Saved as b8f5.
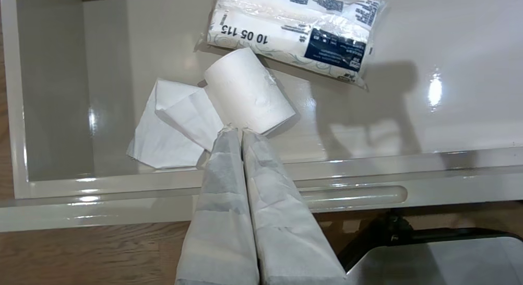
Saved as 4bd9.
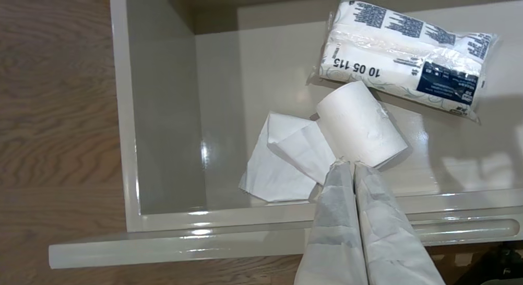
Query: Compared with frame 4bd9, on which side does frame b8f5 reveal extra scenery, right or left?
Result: right
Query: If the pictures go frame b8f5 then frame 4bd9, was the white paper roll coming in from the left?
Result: yes
